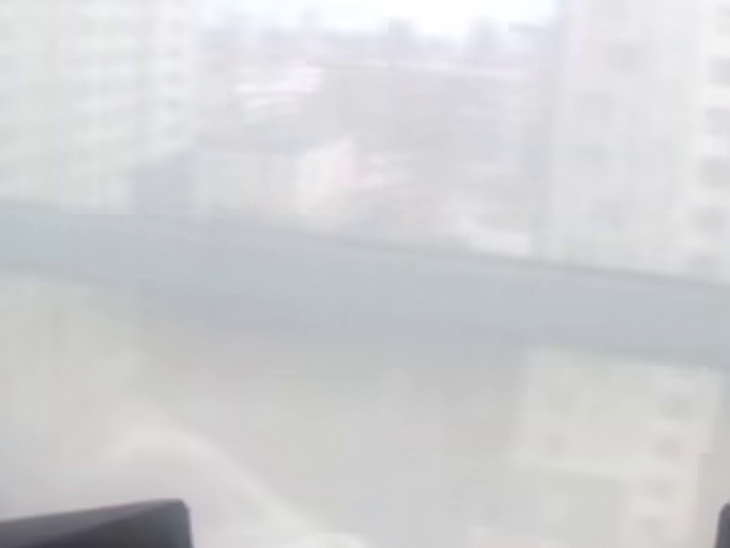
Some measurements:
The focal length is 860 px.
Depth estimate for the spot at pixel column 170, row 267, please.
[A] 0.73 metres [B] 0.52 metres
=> [A]
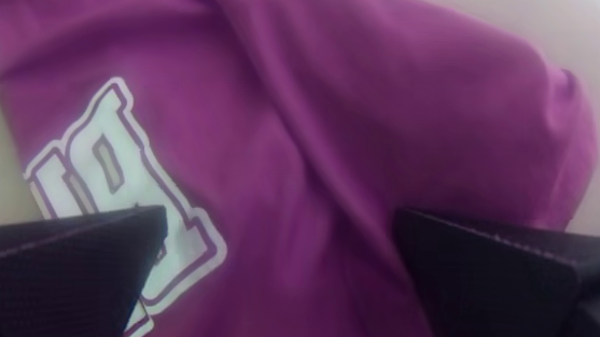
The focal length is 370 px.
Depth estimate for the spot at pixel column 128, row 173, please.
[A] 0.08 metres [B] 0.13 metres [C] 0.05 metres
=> [B]
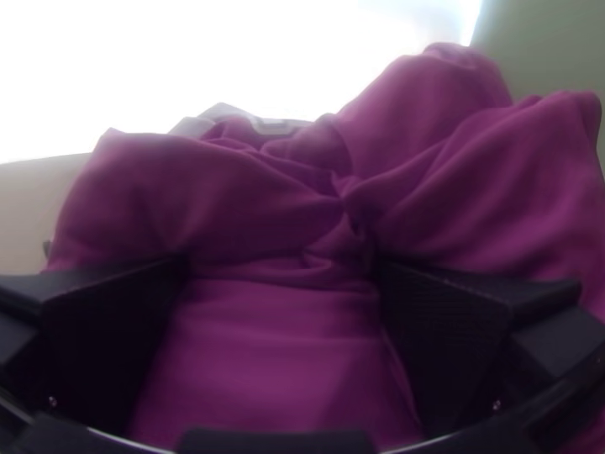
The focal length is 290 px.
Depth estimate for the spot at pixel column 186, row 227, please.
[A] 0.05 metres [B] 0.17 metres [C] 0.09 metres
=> [C]
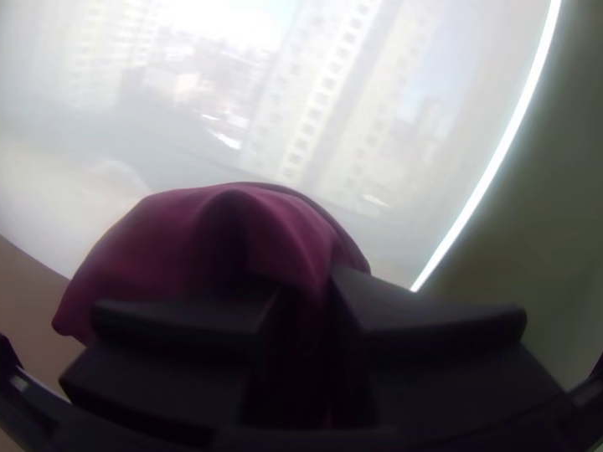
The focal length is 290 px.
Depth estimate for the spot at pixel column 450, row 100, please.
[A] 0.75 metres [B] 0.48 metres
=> [B]
